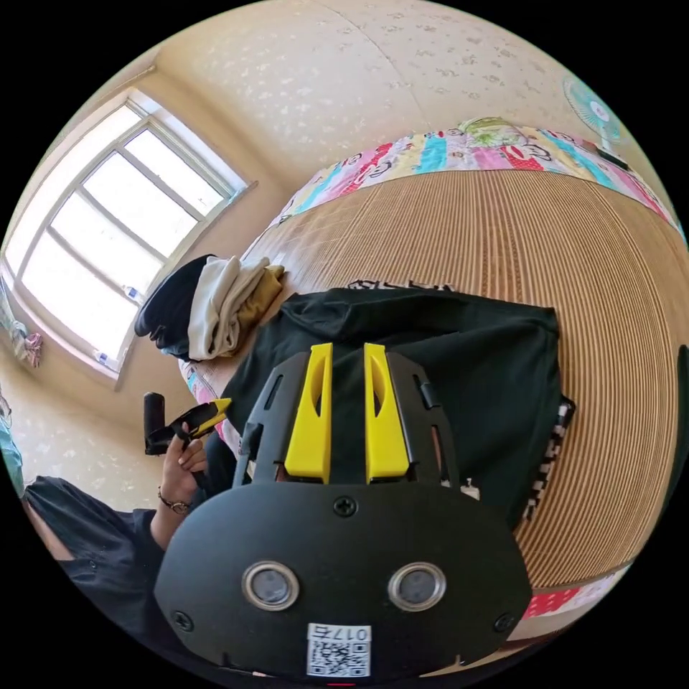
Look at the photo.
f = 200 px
- Which of the spot at (345, 222) and the spot at (472, 217) is at the front, depth-wise?
- The spot at (472, 217)
- I'd like the distance from the camera to the spot at (303, 245). [cm]
- Around 63.5 centimetres
- Say how far the spot at (270, 196) is from the spot at (229, 462). [cm]
- Around 200.3 centimetres
- How far is the spot at (270, 196) from where the picture was taken (cm)?
- Around 143.0 centimetres
- Is the gap between the camera and the spot at (333, 302) smaller than 70 centimetres?
- Yes
- Which one is less deep in the scene, the spot at (309, 188) or the spot at (229, 462)?
- The spot at (229, 462)
- Give an estimate of the distance between the spot at (472, 217) and the spot at (333, 302). [cm]
- Around 36.2 centimetres
